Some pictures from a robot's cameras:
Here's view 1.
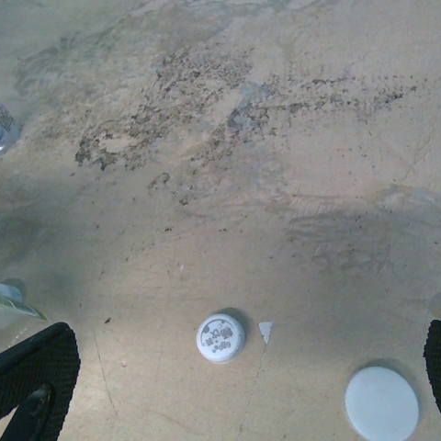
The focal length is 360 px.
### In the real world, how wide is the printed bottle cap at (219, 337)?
1.2 in

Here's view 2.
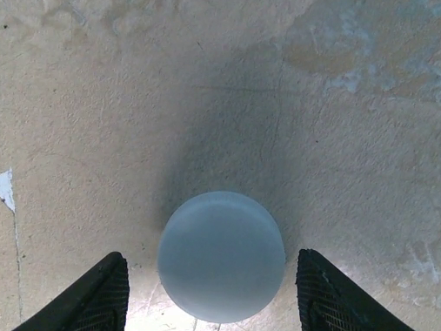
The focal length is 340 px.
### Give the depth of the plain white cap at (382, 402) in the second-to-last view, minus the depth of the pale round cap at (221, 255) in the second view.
4.2 in

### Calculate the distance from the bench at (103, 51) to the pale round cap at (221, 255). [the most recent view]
2.9 in

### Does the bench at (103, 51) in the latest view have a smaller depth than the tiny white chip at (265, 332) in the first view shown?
yes

